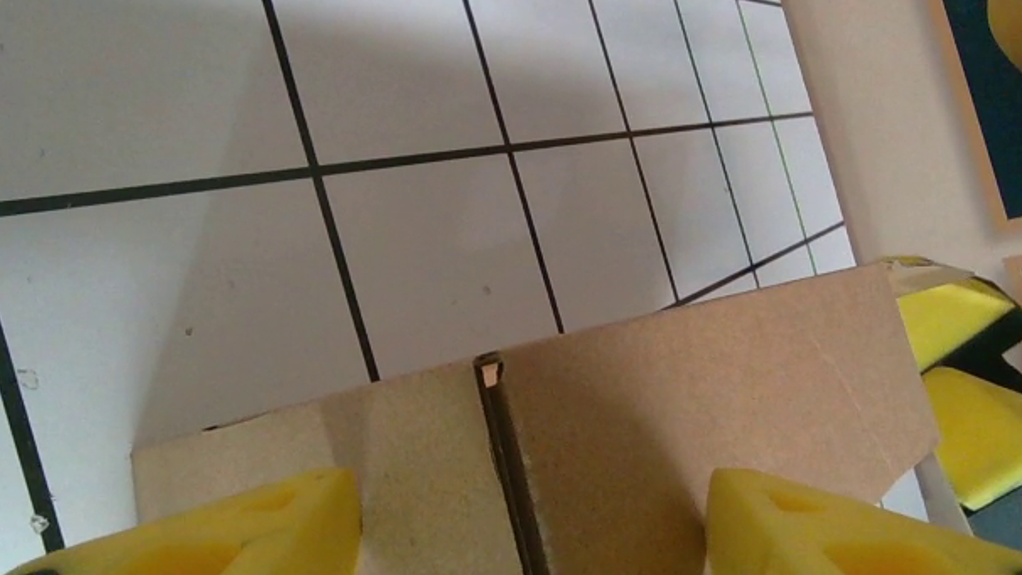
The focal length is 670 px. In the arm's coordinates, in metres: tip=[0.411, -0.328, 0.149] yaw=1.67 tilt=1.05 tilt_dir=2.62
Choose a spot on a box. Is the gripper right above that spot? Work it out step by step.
Box: pixel (535, 472)
Going straight down, the gripper lands at: (529, 499)
Offset right in the picture ~ -0.012 m
Offset up in the picture ~ 0.003 m
Picture right, in the arm's axes = (cos(yaw), sin(yaw)) = (cos(1.67), sin(1.67)) = (-0.099, 0.995)
Picture up, in the arm's axes = (-sin(yaw), cos(yaw)) = (-0.995, -0.099)
Move = offset right * picture right + offset up * picture up = -0.012 * (-0.099, 0.995) + 0.003 * (-0.995, -0.099) = (-0.002, -0.012) m
Goal = tip + move = (0.411, -0.328) + (-0.002, -0.012) = (0.409, -0.340) m
Length of the move = sqrt((-0.002)**2 + (-0.012)**2) = 0.012 m
Lined up (within 0.02 m)? 0.012 < 0.02, so yes
